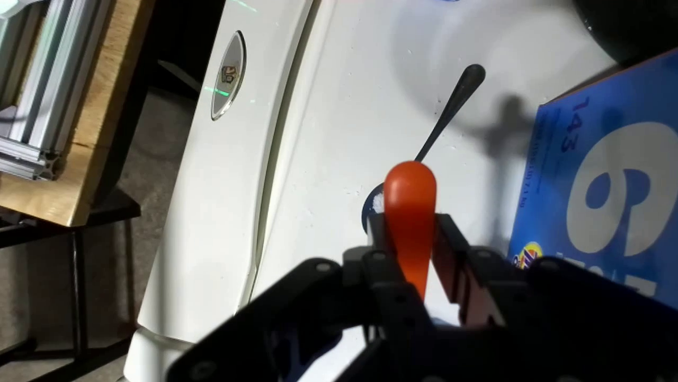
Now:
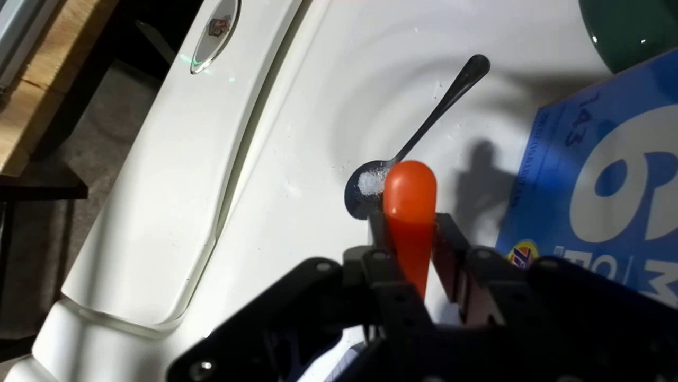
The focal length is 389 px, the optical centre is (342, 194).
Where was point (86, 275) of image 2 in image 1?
[156, 307]
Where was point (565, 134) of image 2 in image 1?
[561, 139]
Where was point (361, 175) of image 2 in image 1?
[375, 197]
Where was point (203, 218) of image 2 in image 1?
[243, 252]
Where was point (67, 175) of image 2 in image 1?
[119, 197]
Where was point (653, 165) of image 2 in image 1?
[630, 183]
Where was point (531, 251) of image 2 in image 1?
[537, 253]
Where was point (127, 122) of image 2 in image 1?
[163, 140]
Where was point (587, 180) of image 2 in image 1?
[580, 189]
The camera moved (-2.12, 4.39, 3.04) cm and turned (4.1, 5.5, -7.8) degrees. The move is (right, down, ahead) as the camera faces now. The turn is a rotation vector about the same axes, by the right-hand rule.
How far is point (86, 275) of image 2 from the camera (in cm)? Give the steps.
Same point in image 1: (156, 307)
Lens distortion: small
Without the rotation = (156, 307) rotated by (-4.1, -5.5, 7.8) degrees = (86, 314)
Parallax in y = 314 - 275 = 39 px
Pixels from centre = 314 - 194 = 120 px
Depth = (focal length * move down - pixels from centre * move ahead) / parallax = (389 * 4.39 - 120 * 3.04) / 39 = (1707.71 - 364.8) / 39 = 1342.91 / 39 = 34.4 cm
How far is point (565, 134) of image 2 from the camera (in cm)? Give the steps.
Same point in image 1: (561, 139)
Lens distortion: small
Without the rotation = (561, 139) rotated by (-4.1, -5.5, 7.8) degrees = (517, 195)
Parallax in y = 195 - 134 = 61 px
Pixels from centre = 195 - 194 = 1 px
Depth = (focal length * move down - pixels from centre * move ahead) / parallax = (389 * 4.39 - 1 * 3.04) / 61 = (1707.71 - 3.04) / 61 = 1704.67 / 61 = 27.9 cm
